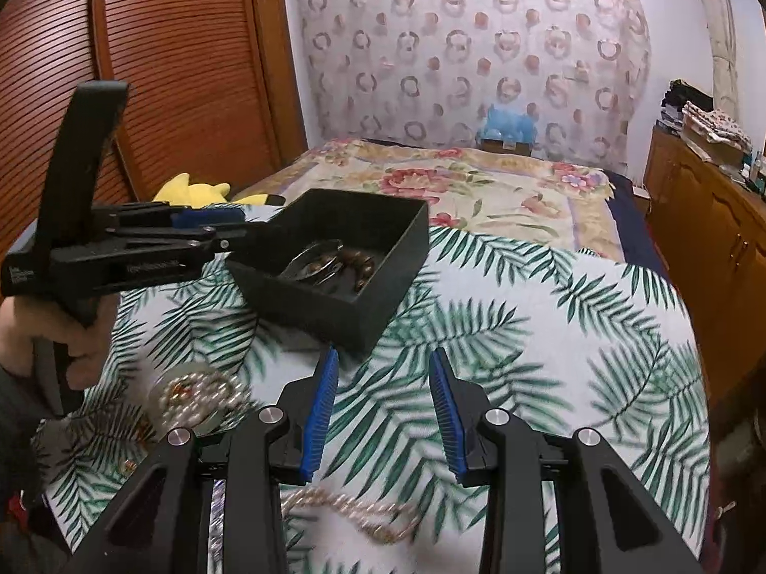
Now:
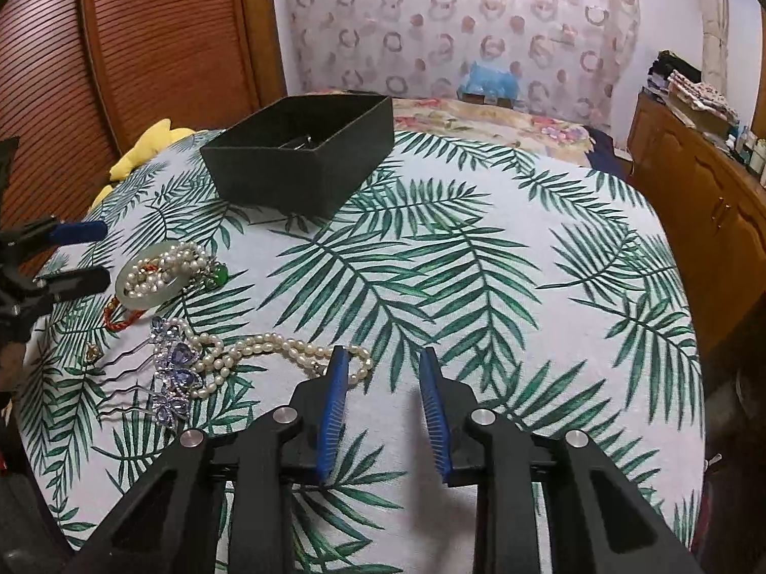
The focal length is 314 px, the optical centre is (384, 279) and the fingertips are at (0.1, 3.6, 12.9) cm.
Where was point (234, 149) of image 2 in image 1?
[265, 276]
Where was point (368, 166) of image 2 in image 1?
[404, 285]
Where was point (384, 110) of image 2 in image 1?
[420, 222]
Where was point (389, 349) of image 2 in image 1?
[432, 506]
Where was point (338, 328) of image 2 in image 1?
[385, 485]
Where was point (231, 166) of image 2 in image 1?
[261, 290]
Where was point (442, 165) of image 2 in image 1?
[480, 278]
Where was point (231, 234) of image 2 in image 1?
[264, 361]
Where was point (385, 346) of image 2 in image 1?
[428, 503]
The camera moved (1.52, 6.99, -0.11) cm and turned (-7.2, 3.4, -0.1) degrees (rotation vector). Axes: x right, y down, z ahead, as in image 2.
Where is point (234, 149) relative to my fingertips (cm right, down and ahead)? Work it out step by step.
In image 1: (265, 276)
Lens distortion: too large to triangulate
Estimated depth ≈ 20.1 cm
Right of the camera ≈ -11.2 cm
Down from the camera ≈ -9.8 cm
Offset = (right, down, depth) − fingertips = (-11.2, -9.8, 20.1) − (0.1, 3.6, 12.9) = (-11.3, -13.4, 7.2) cm
If I closed now, would that point be between the fingertips? no
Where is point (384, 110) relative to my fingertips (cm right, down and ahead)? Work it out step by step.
In image 1: (420, 222)
Lens distortion: too large to triangulate
Estimated depth ≈ 24.2 cm
Right of the camera ≈ 0.0 cm
Down from the camera ≈ -14.6 cm
Offset = (right, down, depth) − fingertips = (0.0, -14.6, 24.2) − (0.1, 3.6, 12.9) = (-0.1, -18.2, 11.3) cm
If I closed now, would that point be between the fingertips? no
